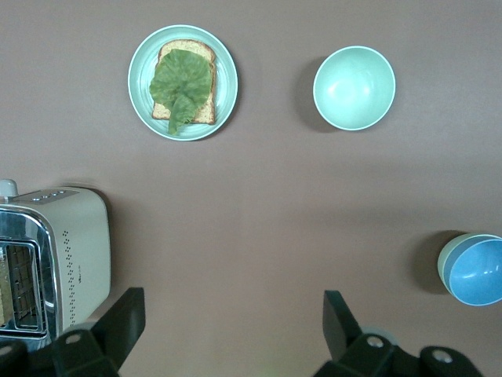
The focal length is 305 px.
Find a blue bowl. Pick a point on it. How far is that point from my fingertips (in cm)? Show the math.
Where the fingertips would meet: pixel (234, 306), depth ≈ 16.4 cm
Blue bowl: pixel (479, 271), depth ≈ 58.4 cm
Forward = object depth - fingertip depth = 58.4 - 16.4 = 42.0 cm
Right of the fingertips ≈ 44.7 cm
Down from the fingertips ≈ 9.2 cm
Total distance = √(forward² + right² + down²) = √(42.0² + 44.7² + 9.2²) = 62.0 cm
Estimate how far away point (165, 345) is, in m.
0.673
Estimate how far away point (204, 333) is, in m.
0.661
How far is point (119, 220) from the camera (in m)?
0.623
